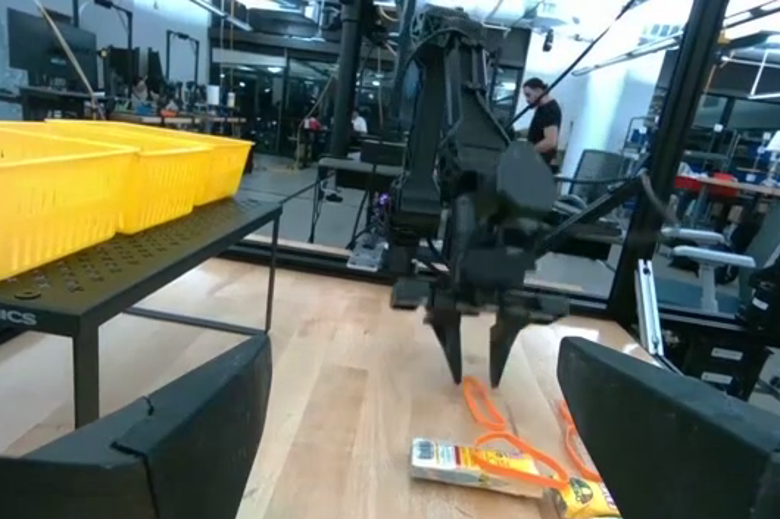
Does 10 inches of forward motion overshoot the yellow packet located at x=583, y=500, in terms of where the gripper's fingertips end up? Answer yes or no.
Yes

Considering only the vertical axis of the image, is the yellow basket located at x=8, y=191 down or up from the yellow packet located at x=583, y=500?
Up

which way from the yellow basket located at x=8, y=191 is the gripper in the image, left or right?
Right

